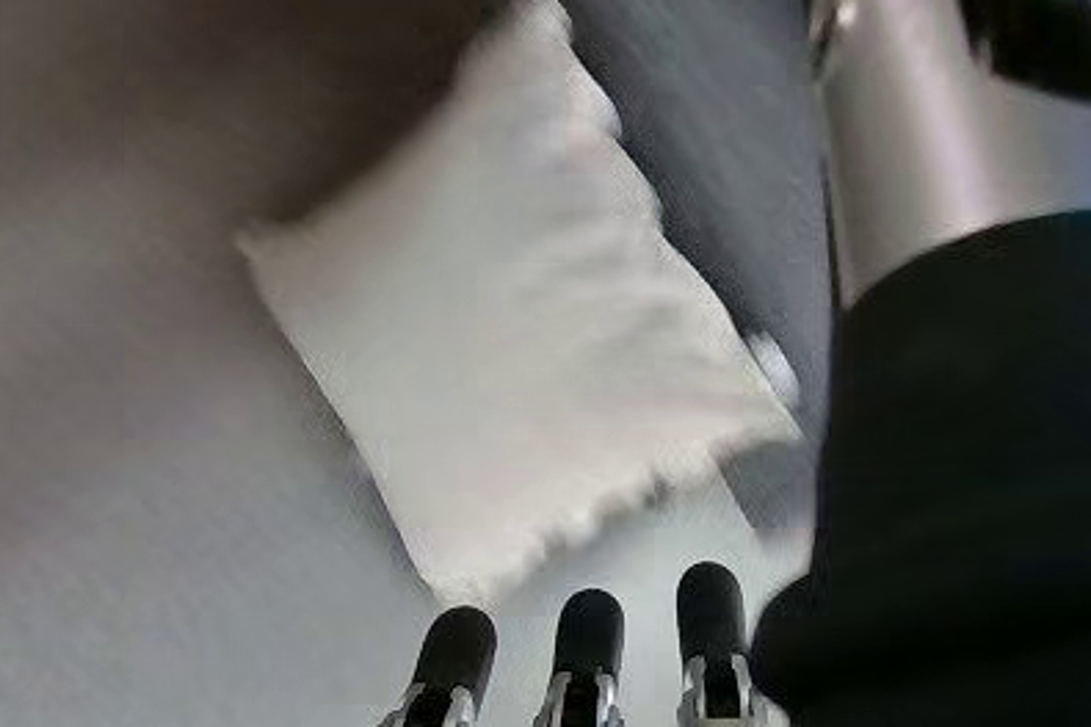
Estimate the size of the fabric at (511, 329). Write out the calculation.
True size ≈ 33.5 cm
Edges: (407, 142), (612, 509)
Apparent size = √((612 - 407)² + (509 - 142)²) = 420 px
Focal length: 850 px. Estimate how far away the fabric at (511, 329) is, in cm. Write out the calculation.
Depth = focal length · true size / apparent size = 850 · 33.5 / 420 = 67.8 cm
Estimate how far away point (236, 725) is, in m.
0.634
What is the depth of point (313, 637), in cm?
69.5
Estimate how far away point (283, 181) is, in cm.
84.2
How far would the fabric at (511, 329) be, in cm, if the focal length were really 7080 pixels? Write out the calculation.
Depth = focal length · true size / apparent size = 7080 · 33.5 / 420 = 564.7 cm
